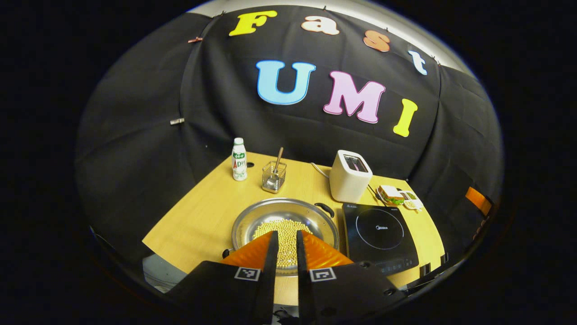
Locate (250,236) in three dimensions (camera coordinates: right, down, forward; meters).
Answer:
(-0.107, 0.225, 0.351)

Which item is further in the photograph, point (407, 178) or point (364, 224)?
point (407, 178)

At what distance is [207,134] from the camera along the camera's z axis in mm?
825

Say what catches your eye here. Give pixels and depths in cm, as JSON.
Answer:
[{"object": "counter", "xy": [203, 217], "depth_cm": 38.8}, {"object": "pot", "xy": [285, 224], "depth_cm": 41.2}]

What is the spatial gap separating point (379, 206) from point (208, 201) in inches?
25.77

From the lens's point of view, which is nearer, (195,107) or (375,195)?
(375,195)

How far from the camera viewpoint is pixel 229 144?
0.868 meters

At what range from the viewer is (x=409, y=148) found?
0.791 m

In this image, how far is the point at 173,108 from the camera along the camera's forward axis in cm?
62.6

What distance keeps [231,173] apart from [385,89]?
3.358 ft

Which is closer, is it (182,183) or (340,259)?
(340,259)

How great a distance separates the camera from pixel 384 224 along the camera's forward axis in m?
0.375

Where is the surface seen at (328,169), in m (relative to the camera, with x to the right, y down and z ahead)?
(0.231, 0.022, 0.800)

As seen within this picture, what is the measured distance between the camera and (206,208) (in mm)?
425

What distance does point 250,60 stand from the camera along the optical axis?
599mm

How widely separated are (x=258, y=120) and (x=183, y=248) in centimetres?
79.0

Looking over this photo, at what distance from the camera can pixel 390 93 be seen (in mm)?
610

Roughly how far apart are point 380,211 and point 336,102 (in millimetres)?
662
